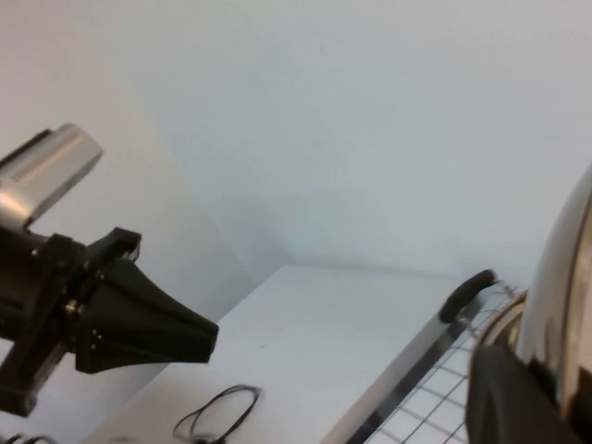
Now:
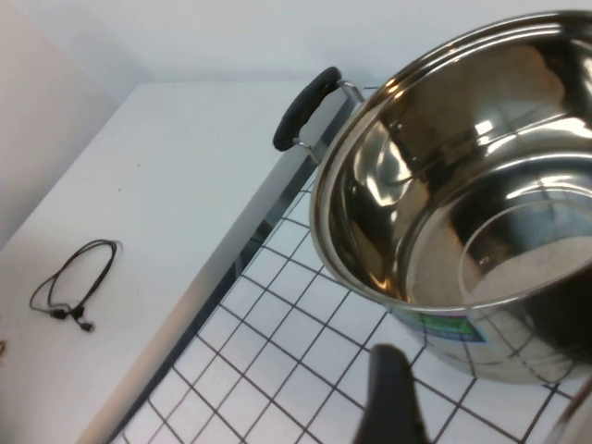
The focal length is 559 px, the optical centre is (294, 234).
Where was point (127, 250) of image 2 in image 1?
[267, 397]
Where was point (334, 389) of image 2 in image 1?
out of view
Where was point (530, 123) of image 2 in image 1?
out of view
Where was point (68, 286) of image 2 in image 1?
[211, 420]
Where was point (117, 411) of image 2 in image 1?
out of view
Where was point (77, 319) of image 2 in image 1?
out of view
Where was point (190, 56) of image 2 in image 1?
[339, 248]
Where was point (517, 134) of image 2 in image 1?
out of view
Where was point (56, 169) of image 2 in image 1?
hidden
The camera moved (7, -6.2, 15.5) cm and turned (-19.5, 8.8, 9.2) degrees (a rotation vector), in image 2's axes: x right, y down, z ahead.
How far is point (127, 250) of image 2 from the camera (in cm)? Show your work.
Match in image 1: (267, 397)
Lens distortion: small
Without the rotation = (267, 397) rotated by (19.5, -8.8, -9.2) degrees = (193, 213)
Disparity in x = 193 - 127 = 66 px
Pixels from centre = 193 - 294 = -101 px
Depth = (focal length * move right - pixels from centre * move ahead) / disparity = (559 * 7 - (-101) * 15.5) / 66 = (3913 - (-1565.5)) / 66 = 5478.5 / 66 = 83.0 cm
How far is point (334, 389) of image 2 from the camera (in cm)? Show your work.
Match in image 1: out of view, so can't triangulate
Estimated depth: about 46.0 cm
